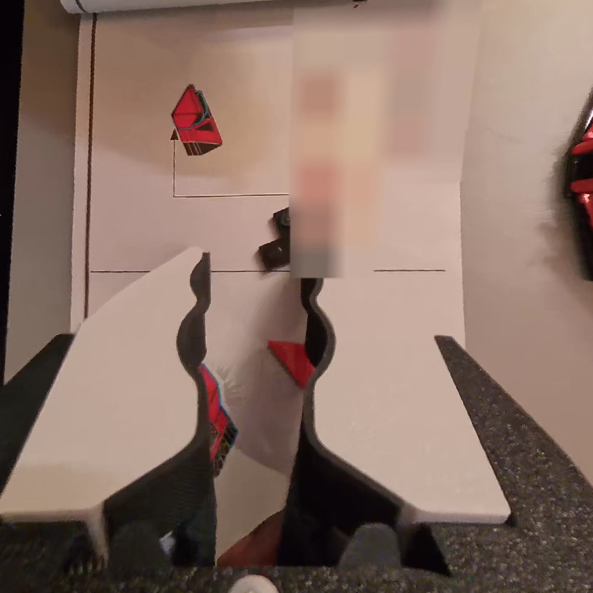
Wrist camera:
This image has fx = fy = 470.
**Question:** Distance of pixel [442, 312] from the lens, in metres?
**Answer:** 0.146

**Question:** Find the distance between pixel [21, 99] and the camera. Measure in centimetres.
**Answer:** 15.8

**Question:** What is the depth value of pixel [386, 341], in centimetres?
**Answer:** 9.5

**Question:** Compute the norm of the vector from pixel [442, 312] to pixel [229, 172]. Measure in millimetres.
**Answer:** 81

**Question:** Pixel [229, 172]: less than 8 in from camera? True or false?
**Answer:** true

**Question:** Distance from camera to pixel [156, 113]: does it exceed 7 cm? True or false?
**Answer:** true

